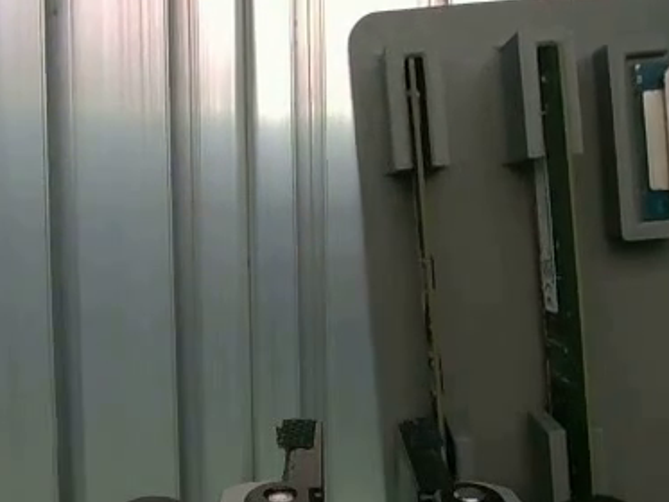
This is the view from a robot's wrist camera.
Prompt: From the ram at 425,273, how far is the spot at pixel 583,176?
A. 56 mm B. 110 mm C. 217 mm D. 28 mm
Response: A. 56 mm

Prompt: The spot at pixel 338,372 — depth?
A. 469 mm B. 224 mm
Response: B. 224 mm

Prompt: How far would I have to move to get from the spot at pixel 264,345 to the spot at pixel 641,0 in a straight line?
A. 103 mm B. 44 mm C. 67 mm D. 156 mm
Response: D. 156 mm

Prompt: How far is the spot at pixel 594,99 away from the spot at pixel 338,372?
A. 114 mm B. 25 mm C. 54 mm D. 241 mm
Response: A. 114 mm

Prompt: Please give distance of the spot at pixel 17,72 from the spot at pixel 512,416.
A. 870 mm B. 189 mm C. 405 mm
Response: B. 189 mm

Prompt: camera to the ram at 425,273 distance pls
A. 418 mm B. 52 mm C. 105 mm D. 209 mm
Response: D. 209 mm

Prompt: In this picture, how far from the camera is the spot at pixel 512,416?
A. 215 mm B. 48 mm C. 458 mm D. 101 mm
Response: A. 215 mm

